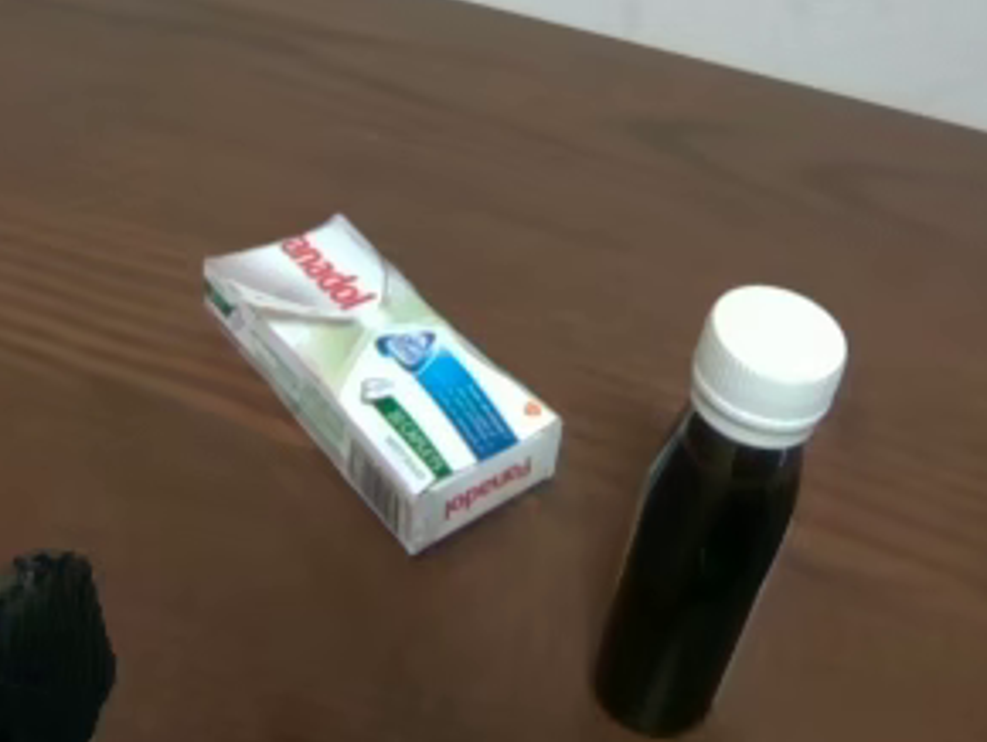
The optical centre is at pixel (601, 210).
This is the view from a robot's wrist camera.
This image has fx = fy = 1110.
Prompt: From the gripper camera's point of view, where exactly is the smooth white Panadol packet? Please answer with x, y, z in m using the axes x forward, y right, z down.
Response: (0.295, -0.045, 0.058)

